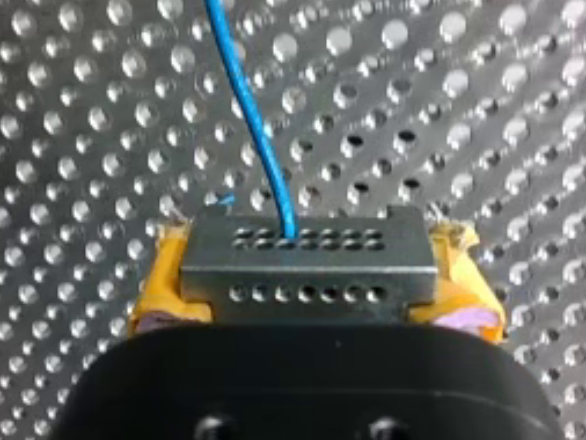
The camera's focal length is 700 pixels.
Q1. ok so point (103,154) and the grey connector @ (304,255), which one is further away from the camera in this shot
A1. point (103,154)

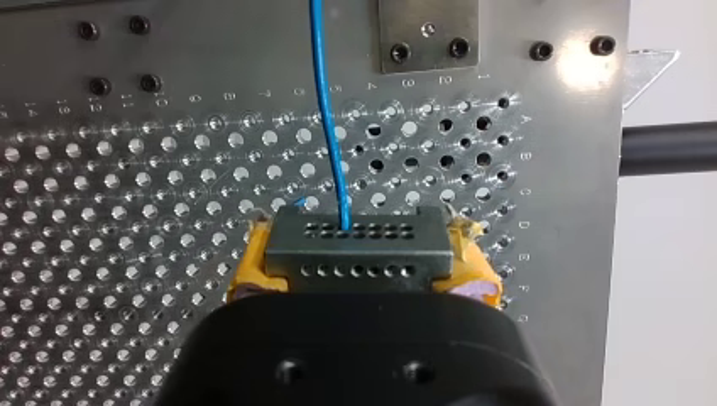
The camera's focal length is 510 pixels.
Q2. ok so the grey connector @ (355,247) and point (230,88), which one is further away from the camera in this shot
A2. point (230,88)

